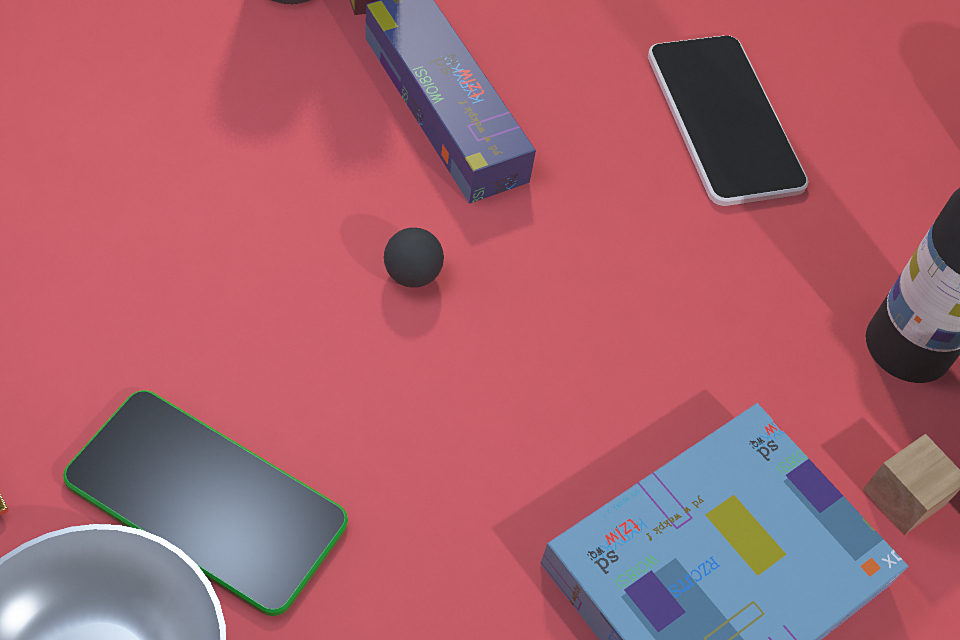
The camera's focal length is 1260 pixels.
closer to camera (the cube at pixel (914, 484) vs the box at pixel (449, 97))	cube
d(the box at pixel (449, 97), the ball at pixel (413, 257)) (inches)	5.6
camera-nearest of the surface at (310, 555) and the surface at (61, 61)	surface at (310, 555)
